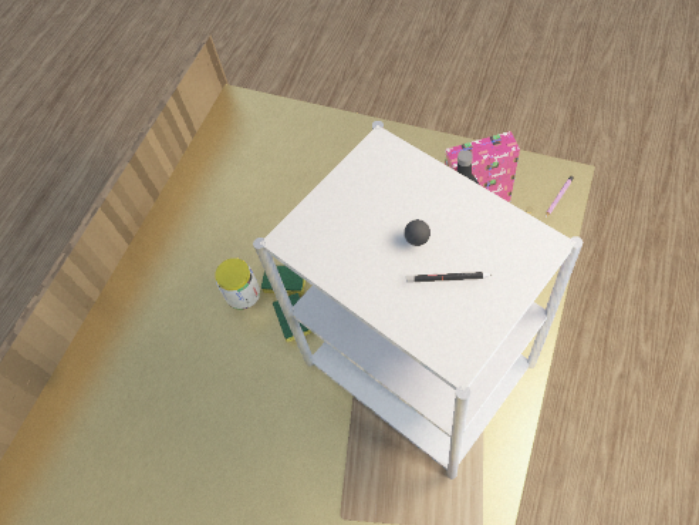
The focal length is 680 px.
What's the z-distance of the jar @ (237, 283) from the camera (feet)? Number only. 4.9
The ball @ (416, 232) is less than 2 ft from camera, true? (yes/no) no
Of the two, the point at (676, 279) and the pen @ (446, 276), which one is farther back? point at (676, 279)
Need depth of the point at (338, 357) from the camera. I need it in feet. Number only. 4.9
